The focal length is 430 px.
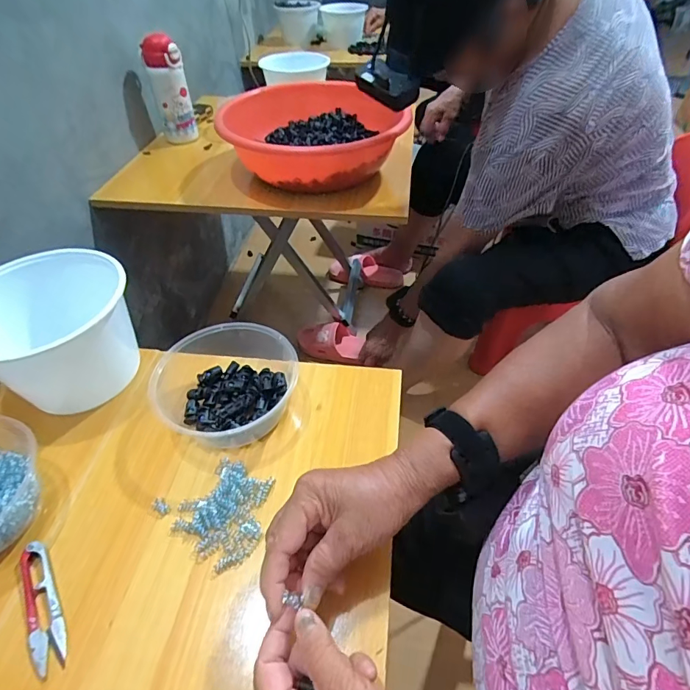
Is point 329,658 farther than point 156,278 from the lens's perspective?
No

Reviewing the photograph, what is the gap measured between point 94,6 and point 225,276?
0.738 metres

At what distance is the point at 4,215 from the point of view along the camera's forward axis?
628 mm

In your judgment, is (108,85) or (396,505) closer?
(396,505)

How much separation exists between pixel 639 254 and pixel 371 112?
0.578 m

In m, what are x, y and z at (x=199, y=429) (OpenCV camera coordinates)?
(-0.150, 0.087, 0.448)

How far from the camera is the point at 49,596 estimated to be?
347mm

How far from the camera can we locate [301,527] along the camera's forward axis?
30.5cm

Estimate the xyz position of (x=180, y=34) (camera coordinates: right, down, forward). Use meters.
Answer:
(-0.401, -0.758, 1.061)

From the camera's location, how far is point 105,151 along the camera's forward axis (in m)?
0.812

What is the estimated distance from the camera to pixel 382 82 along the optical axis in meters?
0.576

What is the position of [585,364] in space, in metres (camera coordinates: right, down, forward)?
(0.177, 0.014, 0.319)

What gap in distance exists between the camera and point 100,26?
0.775 metres

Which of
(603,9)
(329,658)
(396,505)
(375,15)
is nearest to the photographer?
(329,658)

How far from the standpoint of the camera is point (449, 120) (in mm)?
1001

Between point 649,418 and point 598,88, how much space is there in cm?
61.7

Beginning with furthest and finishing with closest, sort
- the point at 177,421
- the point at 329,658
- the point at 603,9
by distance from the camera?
1. the point at 603,9
2. the point at 177,421
3. the point at 329,658

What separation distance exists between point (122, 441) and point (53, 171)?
0.541m

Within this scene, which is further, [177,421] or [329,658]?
[177,421]

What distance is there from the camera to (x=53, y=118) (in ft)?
2.353

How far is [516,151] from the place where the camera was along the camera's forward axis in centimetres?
65.0

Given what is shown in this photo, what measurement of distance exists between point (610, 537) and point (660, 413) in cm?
6.0

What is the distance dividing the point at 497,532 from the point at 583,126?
1.972 feet
